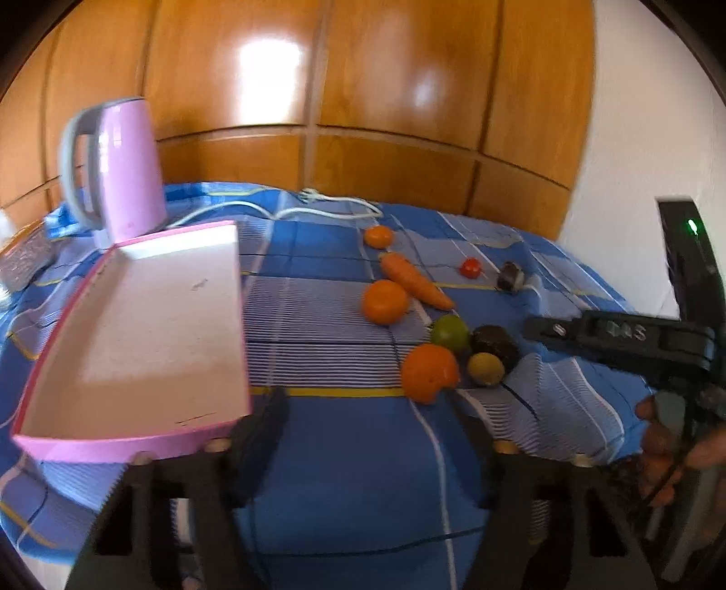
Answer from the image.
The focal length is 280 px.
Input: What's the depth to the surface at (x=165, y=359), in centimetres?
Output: Maybe 17.3 cm.
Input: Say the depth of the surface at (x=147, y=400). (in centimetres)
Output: The camera is 14.1 cm from the surface at (x=147, y=400).
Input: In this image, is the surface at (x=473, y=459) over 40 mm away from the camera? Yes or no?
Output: yes
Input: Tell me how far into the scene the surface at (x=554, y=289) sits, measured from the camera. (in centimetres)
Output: About 38.1 cm from the camera.
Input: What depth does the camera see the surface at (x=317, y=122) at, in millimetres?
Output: I'd say 453 mm.
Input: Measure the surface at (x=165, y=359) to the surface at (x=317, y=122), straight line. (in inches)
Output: Straight line: 20.0 in.
